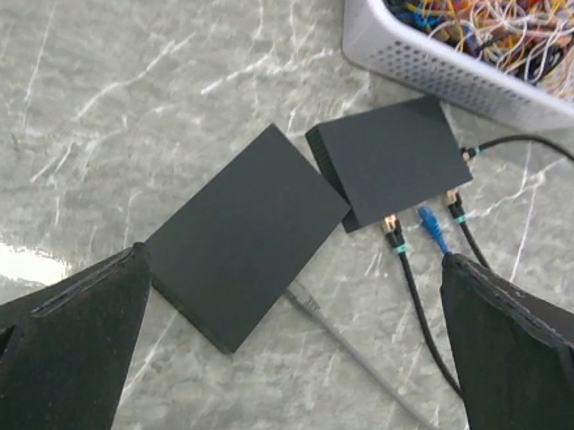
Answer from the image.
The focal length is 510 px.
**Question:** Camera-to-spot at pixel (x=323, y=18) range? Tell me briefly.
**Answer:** Estimated at 517 mm.

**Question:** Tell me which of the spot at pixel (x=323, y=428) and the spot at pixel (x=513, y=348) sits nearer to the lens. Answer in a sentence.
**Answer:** It looks like the spot at pixel (x=513, y=348) is nearer.

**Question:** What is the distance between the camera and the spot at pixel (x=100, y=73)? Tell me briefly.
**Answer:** 398 mm, roughly.

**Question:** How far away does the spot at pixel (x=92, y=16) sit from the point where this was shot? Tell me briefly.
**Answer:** About 407 mm.

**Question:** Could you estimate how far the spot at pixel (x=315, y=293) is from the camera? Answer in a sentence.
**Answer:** It's 434 mm away.

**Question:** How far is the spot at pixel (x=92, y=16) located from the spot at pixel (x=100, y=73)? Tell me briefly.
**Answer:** 50 mm or so.

